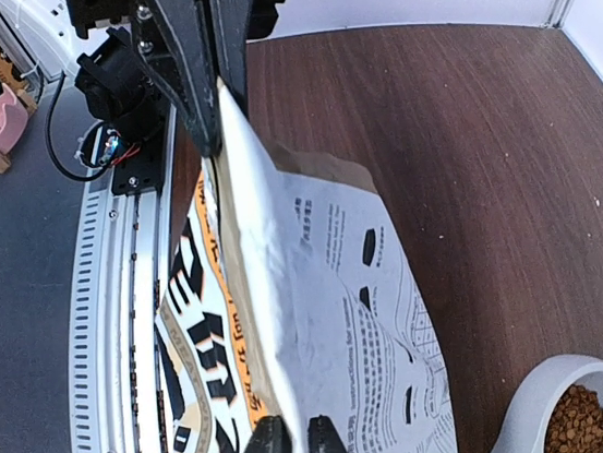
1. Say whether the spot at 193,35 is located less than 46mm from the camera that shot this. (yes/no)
no
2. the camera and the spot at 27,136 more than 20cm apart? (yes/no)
yes
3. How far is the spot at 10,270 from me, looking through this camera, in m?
about 0.385m
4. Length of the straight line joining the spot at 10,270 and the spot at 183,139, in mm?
about 299mm
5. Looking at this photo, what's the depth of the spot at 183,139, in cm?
about 45.1cm
